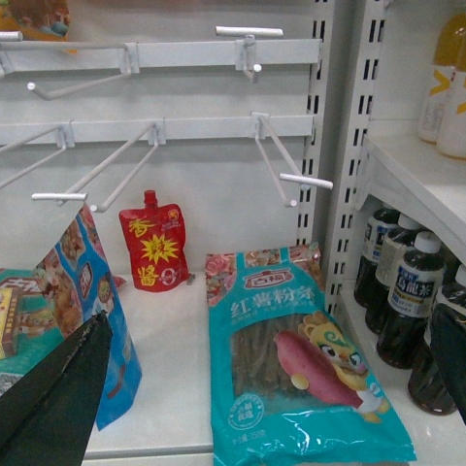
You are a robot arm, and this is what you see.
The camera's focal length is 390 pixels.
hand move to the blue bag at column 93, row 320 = Left: 4.1 cm, up: 0.8 cm, back: 0.4 cm
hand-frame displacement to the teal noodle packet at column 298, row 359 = Right: 7.2 cm, down: 28.2 cm, forward: 25.1 cm
